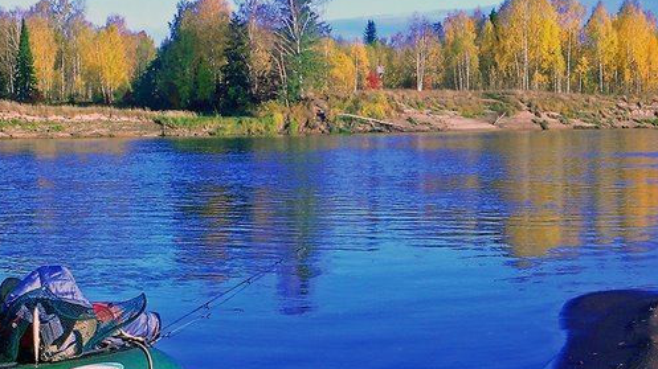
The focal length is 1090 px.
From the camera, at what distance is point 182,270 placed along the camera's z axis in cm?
1744

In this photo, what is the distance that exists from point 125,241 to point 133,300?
13525 millimetres

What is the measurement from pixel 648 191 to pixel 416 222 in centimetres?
990

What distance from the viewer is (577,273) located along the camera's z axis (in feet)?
55.2

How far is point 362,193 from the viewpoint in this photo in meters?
31.0

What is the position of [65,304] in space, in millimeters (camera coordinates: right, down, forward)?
(-1738, 795, 7164)

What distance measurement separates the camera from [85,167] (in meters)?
44.1

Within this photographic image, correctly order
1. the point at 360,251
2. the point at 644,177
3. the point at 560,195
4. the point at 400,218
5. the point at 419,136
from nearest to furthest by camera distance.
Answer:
the point at 360,251, the point at 400,218, the point at 560,195, the point at 644,177, the point at 419,136

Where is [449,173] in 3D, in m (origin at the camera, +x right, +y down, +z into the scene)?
(4.20, -0.37, 38.44)

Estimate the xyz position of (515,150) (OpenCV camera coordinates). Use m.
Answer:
(9.33, -1.73, 55.19)

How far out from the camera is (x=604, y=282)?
52.1ft

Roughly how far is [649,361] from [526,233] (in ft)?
36.7

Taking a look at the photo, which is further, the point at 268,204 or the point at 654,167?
the point at 654,167

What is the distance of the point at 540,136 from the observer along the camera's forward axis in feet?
236

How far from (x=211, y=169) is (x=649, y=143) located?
98.8ft

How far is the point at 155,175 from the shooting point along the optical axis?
39.1m

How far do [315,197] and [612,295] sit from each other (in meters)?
15.6

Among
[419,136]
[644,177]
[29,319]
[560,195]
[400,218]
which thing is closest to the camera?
[29,319]

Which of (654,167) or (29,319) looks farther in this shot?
(654,167)

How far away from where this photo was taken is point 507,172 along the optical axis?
127ft

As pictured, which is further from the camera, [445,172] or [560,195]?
[445,172]

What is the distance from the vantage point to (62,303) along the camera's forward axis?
7.18 metres

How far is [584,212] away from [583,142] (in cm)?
3851
